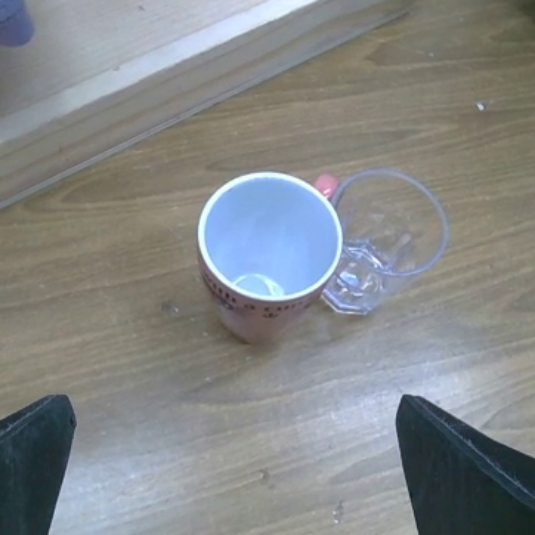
| the pink mug offset from fingertips along pointing direction | 165 millimetres |
| the pink mug left/right from fingers | 13 millimetres to the right |
